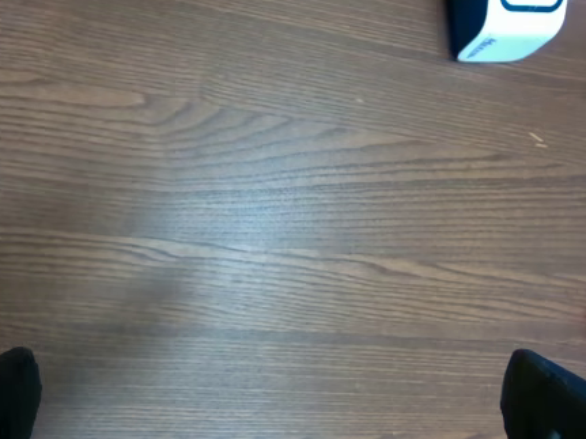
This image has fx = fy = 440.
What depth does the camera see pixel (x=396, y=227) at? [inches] 17.1
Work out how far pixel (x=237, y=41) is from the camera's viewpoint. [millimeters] 398
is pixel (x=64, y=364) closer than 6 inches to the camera Nope
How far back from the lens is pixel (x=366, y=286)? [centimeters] 42.0
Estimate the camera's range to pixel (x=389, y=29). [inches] 17.6
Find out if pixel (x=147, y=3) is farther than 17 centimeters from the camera Yep
